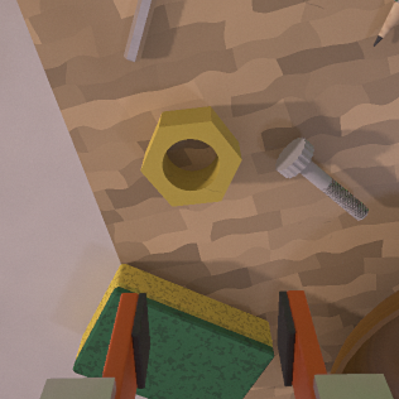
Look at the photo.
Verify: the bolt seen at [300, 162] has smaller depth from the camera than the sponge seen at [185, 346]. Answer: Yep.
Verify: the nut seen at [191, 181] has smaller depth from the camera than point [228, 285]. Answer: Yep.
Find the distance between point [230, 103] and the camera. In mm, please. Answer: 220 millimetres.
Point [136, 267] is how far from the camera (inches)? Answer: 10.4 inches.
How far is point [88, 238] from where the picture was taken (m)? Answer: 0.256 metres.
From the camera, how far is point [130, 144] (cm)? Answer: 23.0 centimetres.
